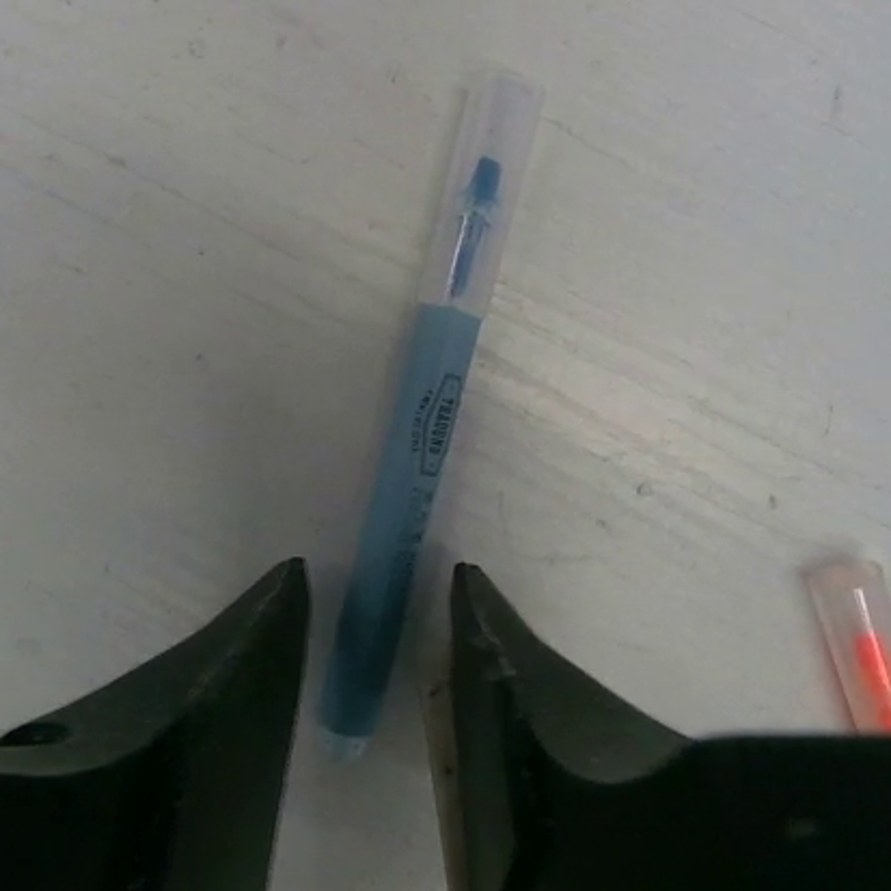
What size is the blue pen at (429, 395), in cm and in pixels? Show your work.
Actual span ≈ 12.5 cm
Edge pixels: (338, 756), (511, 75)
Apparent span = √((511 - 338)² + (756 - 75)²) = 703 px
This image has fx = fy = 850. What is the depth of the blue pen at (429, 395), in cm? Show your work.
Depth = focal length · actual span / apparent span = 850 · 12.5 / 703 = 15.1 cm
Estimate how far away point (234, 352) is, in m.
0.147
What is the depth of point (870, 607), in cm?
15.6
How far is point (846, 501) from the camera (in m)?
0.155
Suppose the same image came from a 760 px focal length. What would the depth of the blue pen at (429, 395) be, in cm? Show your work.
Depth = focal length · actual span / apparent span = 760 · 12.5 / 703 = 13.5 cm
